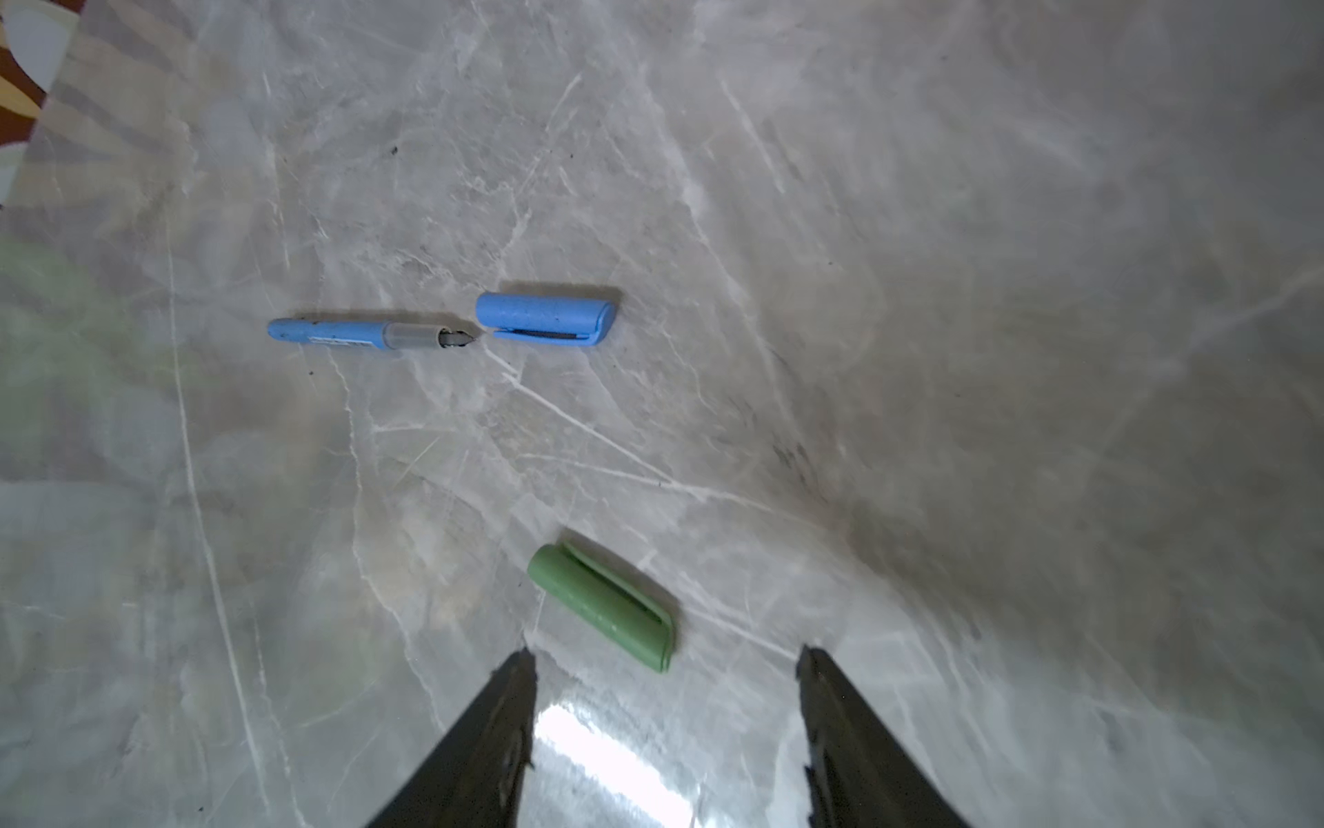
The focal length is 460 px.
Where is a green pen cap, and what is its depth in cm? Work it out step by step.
Pixel: (601, 606)
Opposite edges: (538, 549), (674, 649)
Size in the image = sqrt((674 - 538)**2 + (649 - 549)**2) = 169 px
Physical size ~ 5.7 cm
Depth = focal length * physical size / size in the image = 460 * 5.7 / 169 = 15.5 cm
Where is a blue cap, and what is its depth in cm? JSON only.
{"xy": [546, 319], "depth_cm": 17.9}
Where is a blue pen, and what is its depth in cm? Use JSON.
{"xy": [365, 334], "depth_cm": 20.8}
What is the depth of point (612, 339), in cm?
18.1
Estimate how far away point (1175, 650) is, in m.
0.120
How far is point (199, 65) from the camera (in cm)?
29.7
